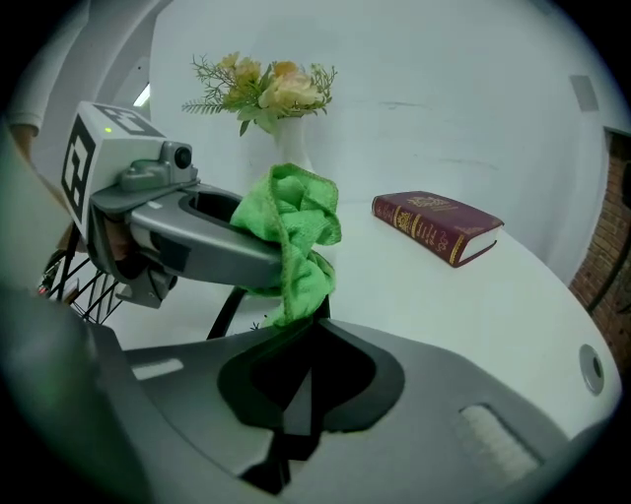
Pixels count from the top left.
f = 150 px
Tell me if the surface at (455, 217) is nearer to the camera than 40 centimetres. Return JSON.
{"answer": true}
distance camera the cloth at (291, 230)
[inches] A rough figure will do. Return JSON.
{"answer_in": 3}
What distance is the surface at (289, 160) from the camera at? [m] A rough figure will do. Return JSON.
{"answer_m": 0.21}
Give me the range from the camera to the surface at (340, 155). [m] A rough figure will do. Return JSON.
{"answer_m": 0.37}
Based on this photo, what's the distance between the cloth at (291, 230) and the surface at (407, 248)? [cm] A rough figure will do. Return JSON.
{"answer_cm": 19}
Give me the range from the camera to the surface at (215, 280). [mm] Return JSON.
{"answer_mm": 71}
